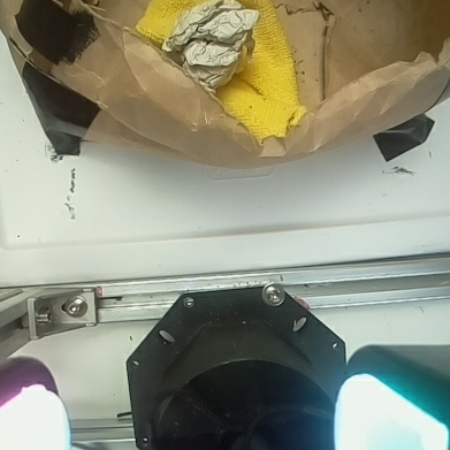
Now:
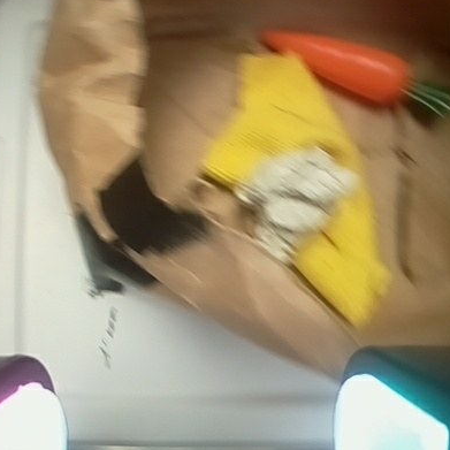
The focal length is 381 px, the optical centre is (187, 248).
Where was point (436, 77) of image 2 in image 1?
out of view
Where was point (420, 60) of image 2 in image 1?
out of view
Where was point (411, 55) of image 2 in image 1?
out of view
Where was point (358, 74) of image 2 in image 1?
out of view
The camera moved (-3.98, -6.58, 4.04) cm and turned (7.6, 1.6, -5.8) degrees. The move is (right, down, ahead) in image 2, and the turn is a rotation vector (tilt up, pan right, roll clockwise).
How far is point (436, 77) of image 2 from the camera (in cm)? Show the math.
Match in image 1: out of view, so can't triangulate
Estimated depth ~ 25.6 cm
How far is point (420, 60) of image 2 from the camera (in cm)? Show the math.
Match in image 1: out of view, so can't triangulate
Estimated depth ~ 25.6 cm
